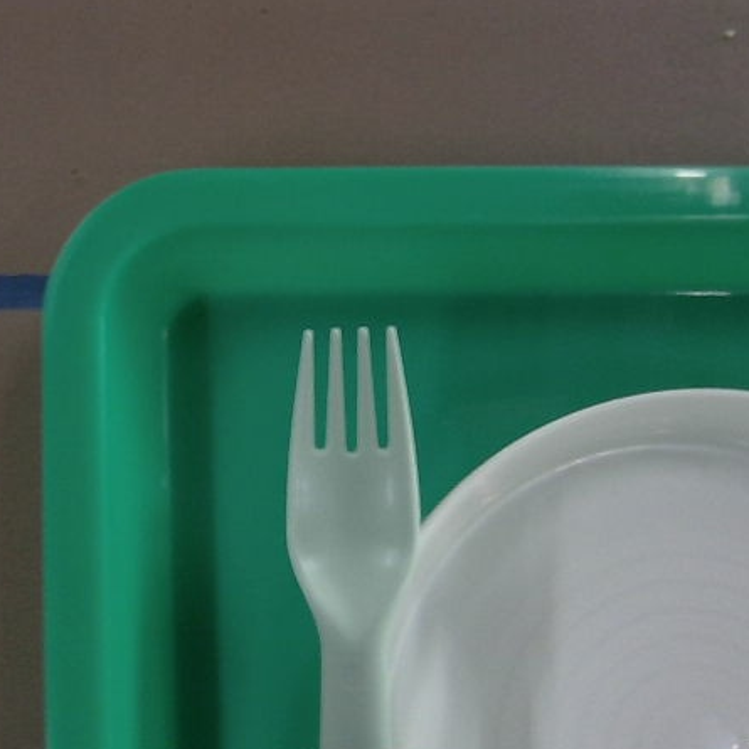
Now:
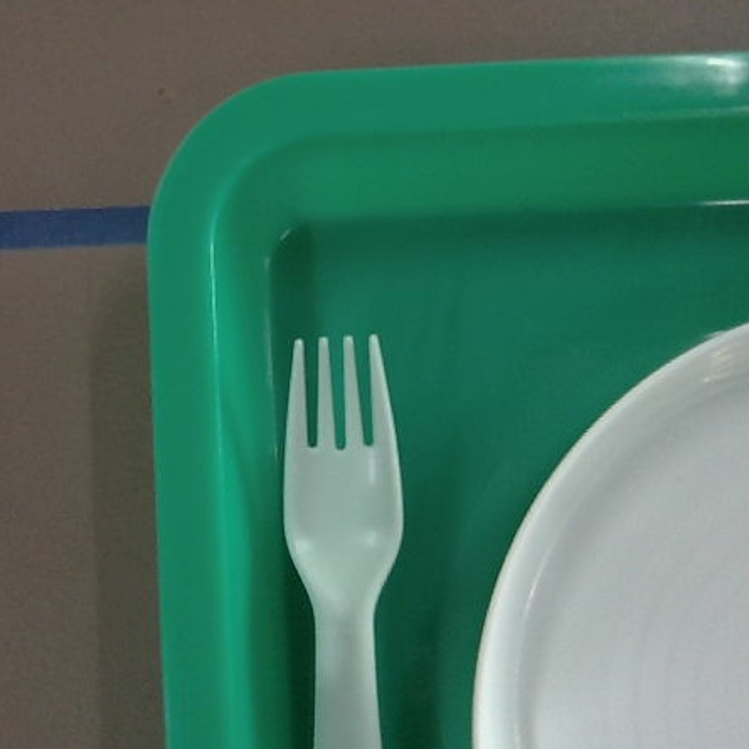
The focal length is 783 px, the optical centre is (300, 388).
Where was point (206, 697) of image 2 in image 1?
[78, 738]
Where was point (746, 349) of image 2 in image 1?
[590, 426]
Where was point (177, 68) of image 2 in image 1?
[92, 149]
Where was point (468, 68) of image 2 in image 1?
[341, 169]
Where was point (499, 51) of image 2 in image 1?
[387, 145]
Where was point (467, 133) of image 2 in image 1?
[339, 226]
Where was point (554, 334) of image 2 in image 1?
[427, 404]
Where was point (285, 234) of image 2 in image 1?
[183, 306]
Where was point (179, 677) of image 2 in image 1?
[54, 718]
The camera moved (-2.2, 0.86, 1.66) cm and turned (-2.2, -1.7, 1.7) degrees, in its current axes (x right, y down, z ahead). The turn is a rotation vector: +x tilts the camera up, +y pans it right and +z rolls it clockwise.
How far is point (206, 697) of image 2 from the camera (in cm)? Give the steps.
Match in image 1: (78, 738)
Lens distortion: small
Without the rotation = (78, 738) rotated by (2.2, 1.7, -1.7) degrees = (116, 706)
Shift in x = 116 - 206 = -90 px
Pixels from centre = 116 - 300 = -184 px
Depth = (focal length * move right - pixels from centre * move ahead) / shift = (783 * (-2.2) - (-184) * 1.66) / (-90) = (-1722.6 - (-305.44)) / (-90) = -1417.16 / (-90) = 15.7 cm
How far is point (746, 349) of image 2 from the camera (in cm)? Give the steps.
Match in image 1: (590, 426)
Lens distortion: small
Without the rotation = (590, 426) rotated by (2.2, 1.7, -1.7) degrees = (617, 387)
Shift in x = 617 - 746 = -129 px
Pixels from centre = 617 - 300 = 317 px
Depth = (focal length * move right - pixels from centre * move ahead) / shift = (783 * (-2.2) - 317 * 1.66) / (-129) = (-1722.6 - 526.22) / (-129) = -2248.82 / (-129) = 17.4 cm
